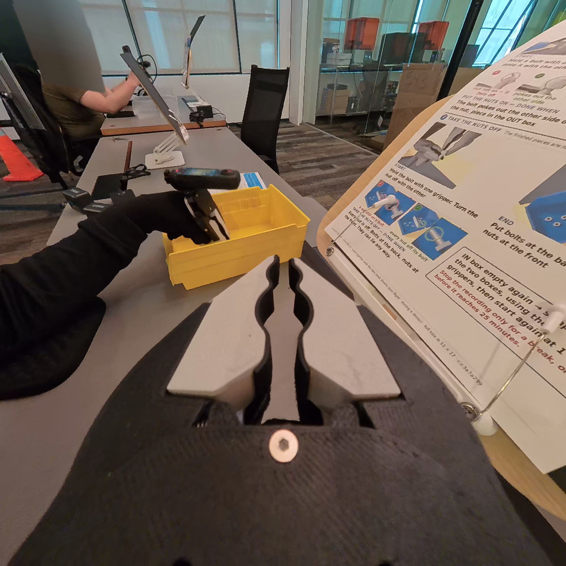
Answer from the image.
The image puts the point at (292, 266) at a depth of 12.3 cm.
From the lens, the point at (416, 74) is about 255.9 cm away.
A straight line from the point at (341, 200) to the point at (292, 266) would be 24.3 cm long.
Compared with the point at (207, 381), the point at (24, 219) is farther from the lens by 200.4 cm.
